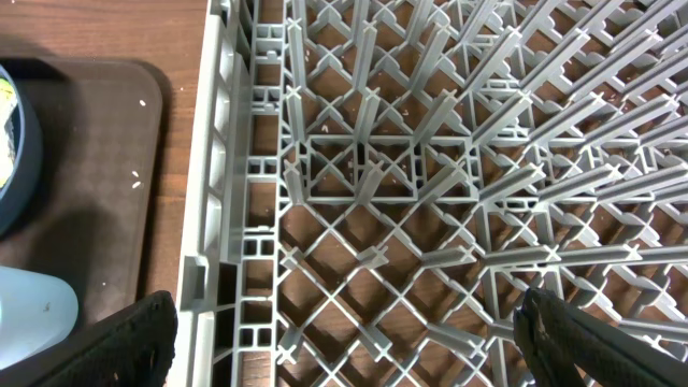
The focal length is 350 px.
The distance between the lens and the bowl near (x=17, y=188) is 25.1 centimetres.
The side offset from the fingertips to the bowl works out to 23.6 centimetres left.
